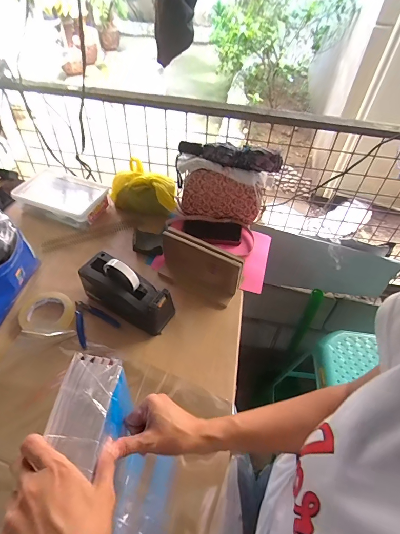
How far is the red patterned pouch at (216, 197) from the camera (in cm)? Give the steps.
Opposite edges: (182, 190), (260, 205)
True size ≈ 23.0 cm
Size in pixels = √((260 − 182)² + (205 − 190)²) = 79 px
Focal length ≈ 320 px
Depth = focal length × true size / size in pixels = 320 × 23.0 / 79 = 93.2 cm
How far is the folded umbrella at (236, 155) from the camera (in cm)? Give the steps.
Opposite edges: (178, 151), (282, 162)
True size ≈ 27.2 cm
Size in pixels = √((282 − 178)² + (162 − 151)²) = 105 px
Depth = focal length × true size / size in pixels = 320 × 27.2 / 105 = 82.9 cm
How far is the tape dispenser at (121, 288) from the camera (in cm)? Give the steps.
Opposite edges: (82, 266), (170, 320)
True size ≈ 21.6 cm
Size in pixels = √((170 − 82)² + (320 − 266)²) = 103 px
Depth = focal length × true size / size in pixels = 320 × 21.6 / 103 = 67.1 cm
